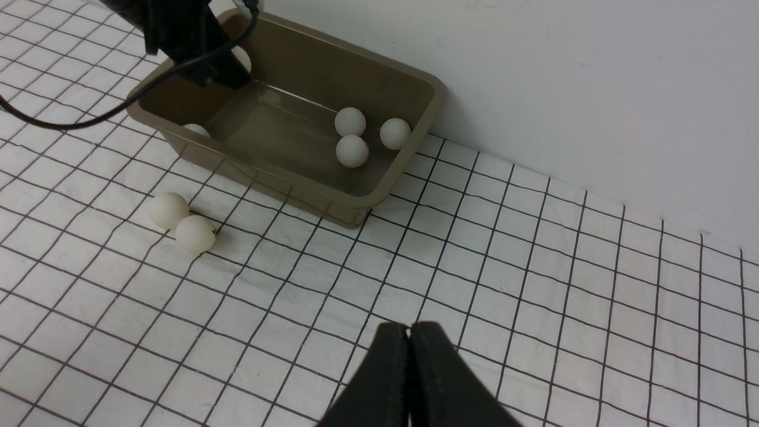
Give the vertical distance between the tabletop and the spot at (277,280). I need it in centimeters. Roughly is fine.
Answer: 0 centimetres
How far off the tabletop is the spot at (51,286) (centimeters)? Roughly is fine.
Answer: 0 centimetres
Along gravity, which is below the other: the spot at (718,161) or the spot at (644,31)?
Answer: The spot at (718,161)
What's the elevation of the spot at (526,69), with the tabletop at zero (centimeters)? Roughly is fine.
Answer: 14 centimetres
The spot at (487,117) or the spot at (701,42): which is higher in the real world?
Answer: The spot at (701,42)
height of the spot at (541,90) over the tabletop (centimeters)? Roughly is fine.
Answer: 12 centimetres
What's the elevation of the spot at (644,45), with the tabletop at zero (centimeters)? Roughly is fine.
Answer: 21 centimetres
